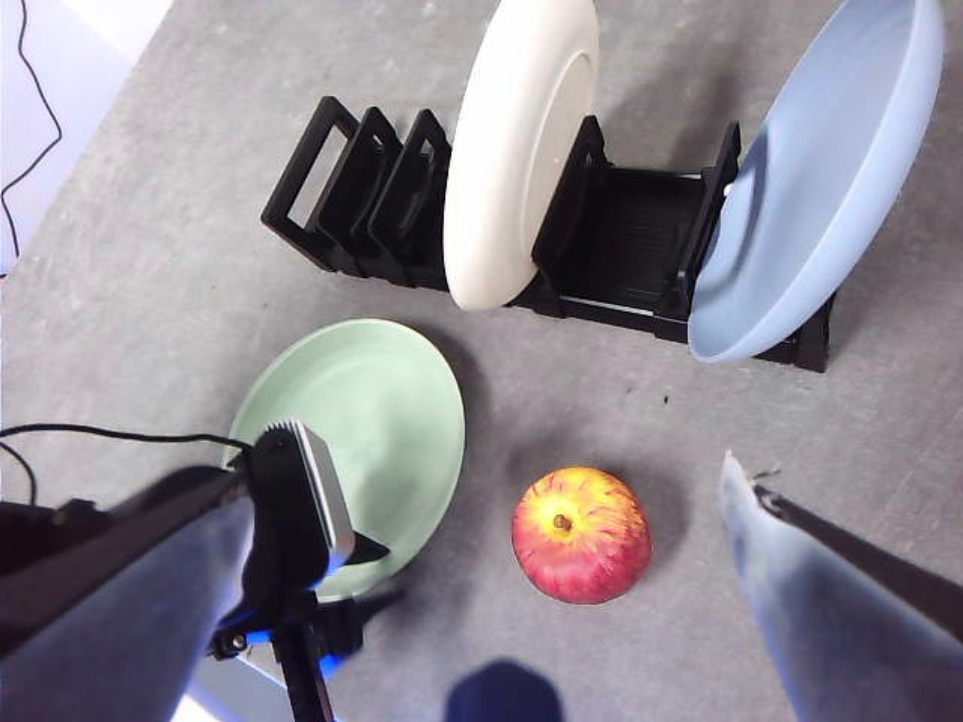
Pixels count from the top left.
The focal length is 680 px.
To close up the packing gap between the gripper and the apple, which direction should the apple be pushed, as seen from the camera, left or right?
A. left B. right
=> A
Which way should the gripper drift, left or right, to bump into the rack near <632, 241>?
A. right B. left
=> A
